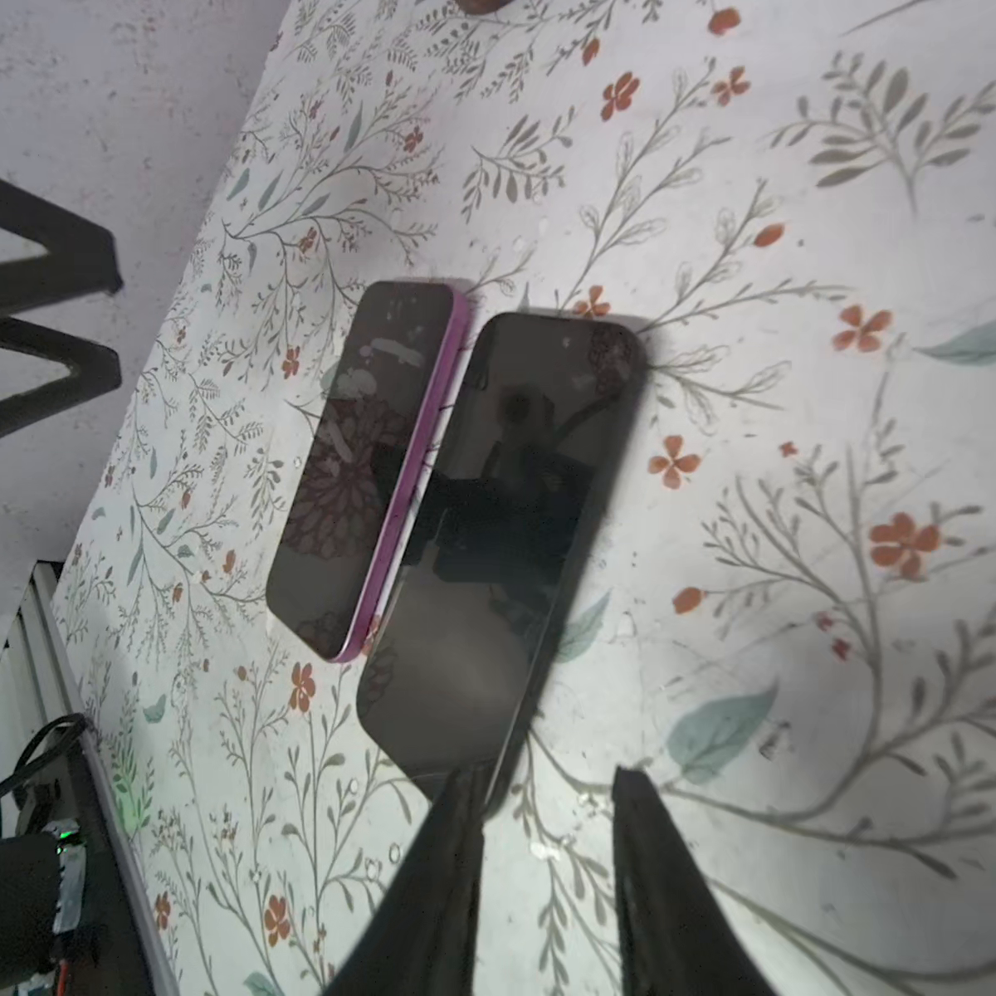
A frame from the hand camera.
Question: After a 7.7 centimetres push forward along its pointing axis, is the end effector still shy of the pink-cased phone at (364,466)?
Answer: Yes.

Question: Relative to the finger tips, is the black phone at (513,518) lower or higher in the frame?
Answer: Higher.

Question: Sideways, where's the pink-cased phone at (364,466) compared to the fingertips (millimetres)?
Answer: Left by 72 millimetres.

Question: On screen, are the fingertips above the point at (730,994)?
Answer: Yes.

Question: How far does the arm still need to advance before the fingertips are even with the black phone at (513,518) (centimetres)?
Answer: Around 9.1 centimetres.

